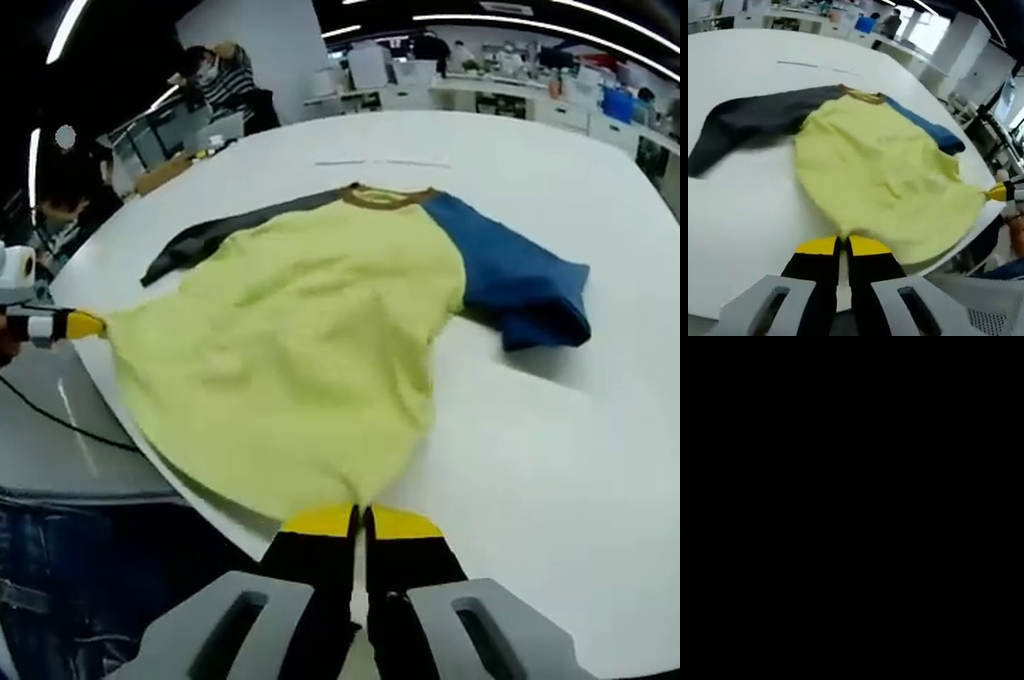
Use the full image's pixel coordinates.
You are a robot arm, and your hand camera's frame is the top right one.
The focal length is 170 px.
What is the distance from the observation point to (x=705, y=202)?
0.439ft

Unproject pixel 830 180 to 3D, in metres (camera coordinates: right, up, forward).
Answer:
(-0.032, -0.015, 0.217)

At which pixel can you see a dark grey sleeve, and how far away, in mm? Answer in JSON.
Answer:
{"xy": [746, 122], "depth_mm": 199}

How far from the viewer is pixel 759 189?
6.95 inches

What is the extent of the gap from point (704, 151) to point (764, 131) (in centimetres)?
9.3

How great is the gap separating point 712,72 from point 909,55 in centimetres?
304.0

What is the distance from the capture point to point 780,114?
25.4 centimetres

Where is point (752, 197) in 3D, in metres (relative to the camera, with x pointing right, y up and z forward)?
(-0.117, -0.035, 0.167)

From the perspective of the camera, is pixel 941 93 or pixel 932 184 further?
pixel 941 93

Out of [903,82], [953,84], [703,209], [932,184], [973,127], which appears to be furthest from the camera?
[953,84]

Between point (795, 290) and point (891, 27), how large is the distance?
4.146 meters

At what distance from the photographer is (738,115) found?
215mm

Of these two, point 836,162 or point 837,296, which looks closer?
point 837,296

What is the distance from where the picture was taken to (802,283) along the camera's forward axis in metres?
0.059

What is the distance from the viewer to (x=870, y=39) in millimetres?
1969

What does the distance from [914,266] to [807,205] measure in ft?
0.522

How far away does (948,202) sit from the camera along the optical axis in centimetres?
26.5

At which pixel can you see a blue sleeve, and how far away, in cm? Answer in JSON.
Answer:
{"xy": [927, 127], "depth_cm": 44.0}

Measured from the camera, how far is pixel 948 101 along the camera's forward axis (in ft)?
9.761
